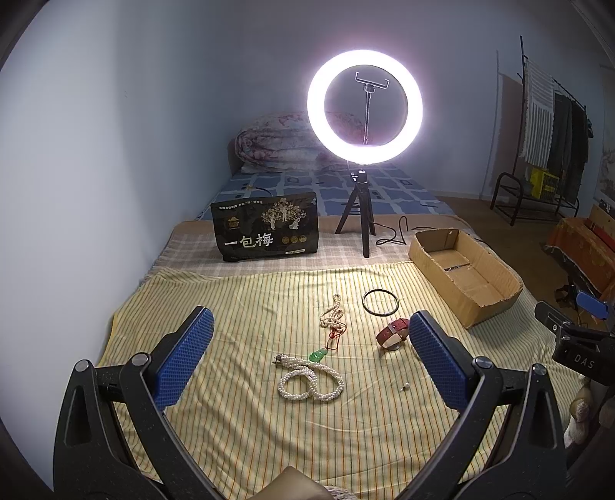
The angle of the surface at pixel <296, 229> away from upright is 14 degrees.
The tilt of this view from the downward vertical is 56 degrees.
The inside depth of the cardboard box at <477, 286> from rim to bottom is 2 inches.
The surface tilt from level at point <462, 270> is 1 degree.
